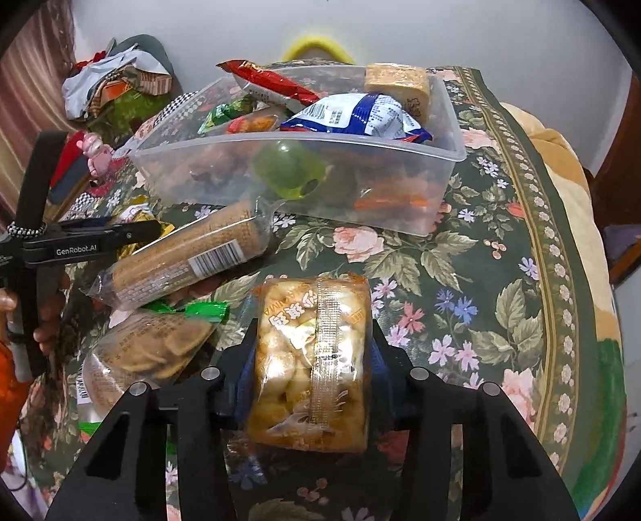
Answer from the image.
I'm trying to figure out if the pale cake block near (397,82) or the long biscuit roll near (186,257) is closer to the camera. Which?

The long biscuit roll, I think.

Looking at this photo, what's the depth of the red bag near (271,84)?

I'd say 16.6cm.

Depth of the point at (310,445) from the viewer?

Close to 7.3cm.

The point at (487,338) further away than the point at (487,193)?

no

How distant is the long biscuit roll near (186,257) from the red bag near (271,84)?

The distance is about 15.3cm.

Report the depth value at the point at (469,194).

Looks like 17.5cm.

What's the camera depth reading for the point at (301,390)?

8.1cm.

